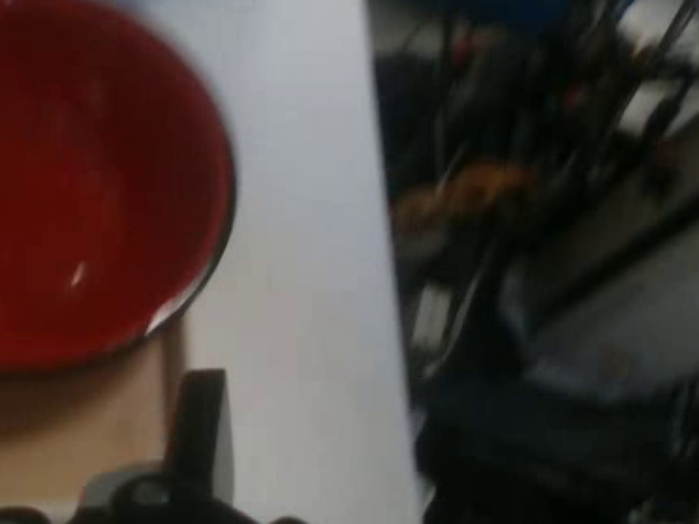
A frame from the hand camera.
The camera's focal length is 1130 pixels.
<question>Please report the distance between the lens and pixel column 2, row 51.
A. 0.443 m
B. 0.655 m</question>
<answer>A.</answer>
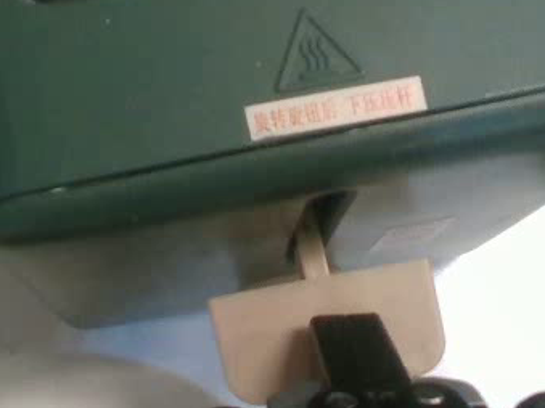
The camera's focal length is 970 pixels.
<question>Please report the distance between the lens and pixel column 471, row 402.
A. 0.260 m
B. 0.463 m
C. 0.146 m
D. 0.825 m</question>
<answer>C.</answer>
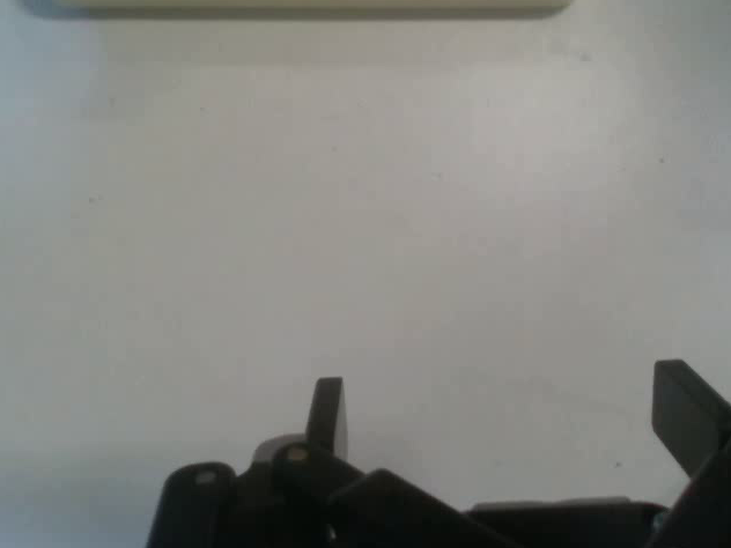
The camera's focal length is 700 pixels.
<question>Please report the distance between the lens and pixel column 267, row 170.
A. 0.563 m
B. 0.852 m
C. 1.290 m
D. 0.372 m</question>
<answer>D.</answer>
